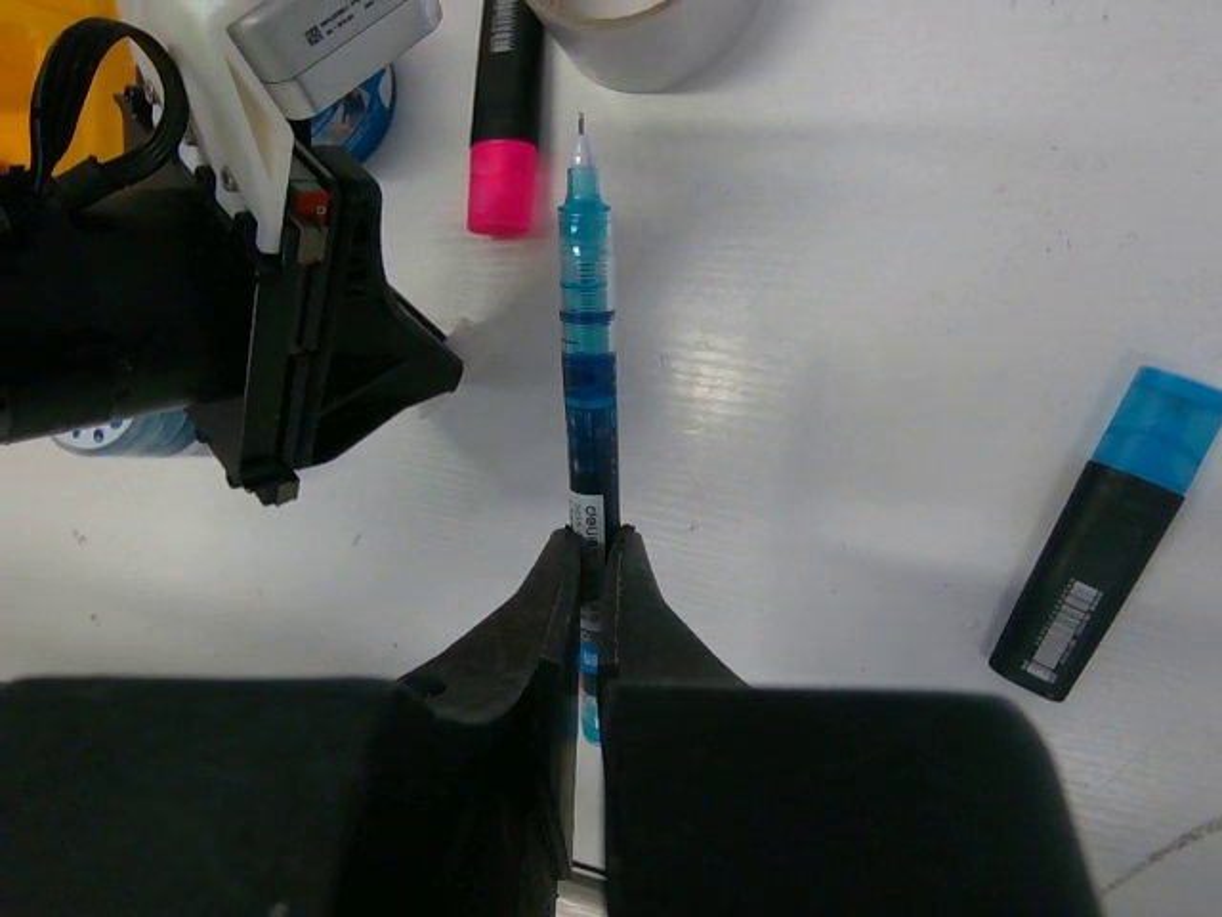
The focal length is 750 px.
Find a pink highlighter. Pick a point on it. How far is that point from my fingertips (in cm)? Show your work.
Where the fingertips would meet: at (598, 549), depth ~ 14.9 cm
Pink highlighter: at (499, 195), depth ~ 28.0 cm
Forward = object depth - fingertip depth = 28.0 - 14.9 = 13.1 cm
Right of the fingertips ~ -4.2 cm
Down from the fingertips ~ -11.5 cm
Distance = sqrt(forward**2 + right**2 + down**2) = sqrt(13.1**2 + (-4.2)**2 + (-11.5)**2) = 17.9 cm
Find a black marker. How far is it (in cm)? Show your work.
Position in the image: (1127, 497)
Edges: (1023, 685), (1190, 380)
Span in the image = sqrt((1190 - 1023)**2 + (685 - 380)**2) = 348 px
Actual span ~ 10.4 cm
Distance = focal length * actual span / span in the image = 750 * 10.4 / 348 = 22.4 cm
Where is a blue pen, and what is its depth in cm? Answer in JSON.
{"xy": [587, 258], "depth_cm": 12.2}
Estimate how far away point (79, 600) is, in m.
0.368
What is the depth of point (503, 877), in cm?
6.1
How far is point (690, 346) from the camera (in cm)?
27.5
